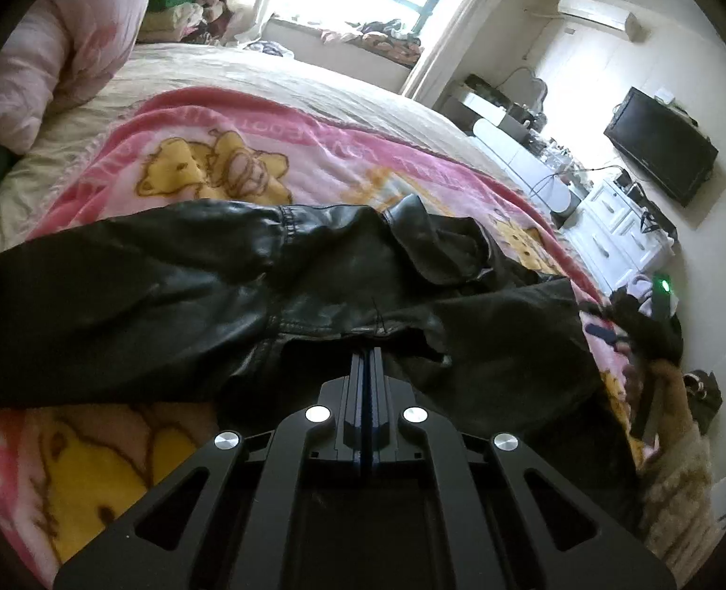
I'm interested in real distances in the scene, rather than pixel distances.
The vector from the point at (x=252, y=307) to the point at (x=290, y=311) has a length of 27 mm.
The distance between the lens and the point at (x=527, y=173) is 1528 mm.
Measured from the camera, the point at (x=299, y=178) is 340 mm away.
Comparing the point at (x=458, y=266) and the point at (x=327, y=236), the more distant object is the point at (x=458, y=266).
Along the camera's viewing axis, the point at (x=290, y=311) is 191 mm out.
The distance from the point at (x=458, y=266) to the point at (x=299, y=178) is 221 mm.
